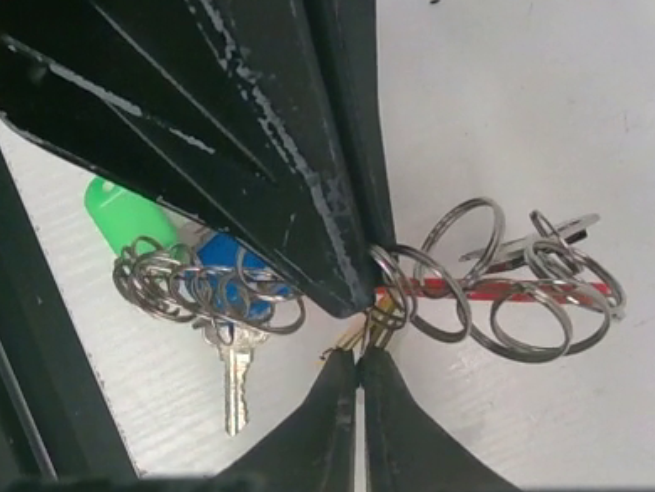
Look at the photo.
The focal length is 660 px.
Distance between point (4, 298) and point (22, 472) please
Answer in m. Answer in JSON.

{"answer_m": 0.066}

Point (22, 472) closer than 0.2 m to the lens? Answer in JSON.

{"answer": false}

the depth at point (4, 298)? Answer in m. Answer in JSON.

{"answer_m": 0.256}

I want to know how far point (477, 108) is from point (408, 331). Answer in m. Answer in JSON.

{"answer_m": 0.090}

